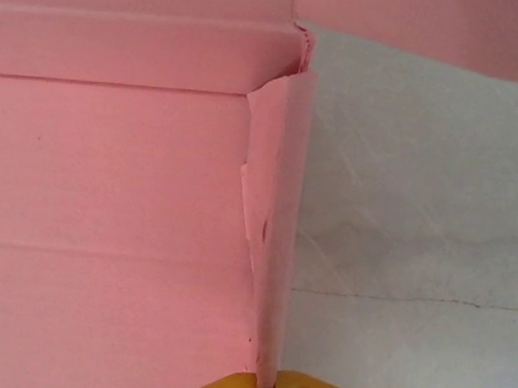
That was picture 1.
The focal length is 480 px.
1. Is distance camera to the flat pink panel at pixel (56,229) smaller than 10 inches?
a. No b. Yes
b
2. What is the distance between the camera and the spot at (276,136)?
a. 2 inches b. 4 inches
b
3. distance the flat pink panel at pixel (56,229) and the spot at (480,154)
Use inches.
4 inches.
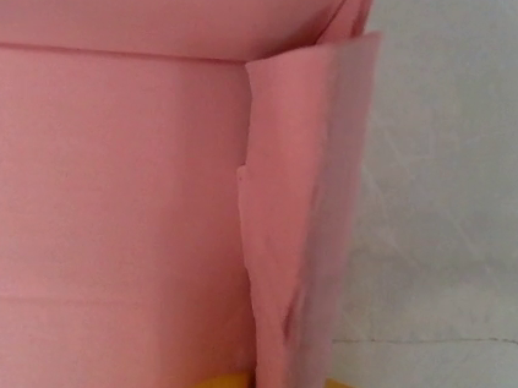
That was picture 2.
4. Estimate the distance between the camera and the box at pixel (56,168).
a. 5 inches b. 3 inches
b
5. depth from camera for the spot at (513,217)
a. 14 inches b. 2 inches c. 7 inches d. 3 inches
d
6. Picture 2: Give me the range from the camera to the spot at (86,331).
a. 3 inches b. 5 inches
a
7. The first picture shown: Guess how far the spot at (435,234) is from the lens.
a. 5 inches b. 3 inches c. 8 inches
a
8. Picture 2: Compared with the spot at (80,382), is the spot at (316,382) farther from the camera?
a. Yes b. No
b
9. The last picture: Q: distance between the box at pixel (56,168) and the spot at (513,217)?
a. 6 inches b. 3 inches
b
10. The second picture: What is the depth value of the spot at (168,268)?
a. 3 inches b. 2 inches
a
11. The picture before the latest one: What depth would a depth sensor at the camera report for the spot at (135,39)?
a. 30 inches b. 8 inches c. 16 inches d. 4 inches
d
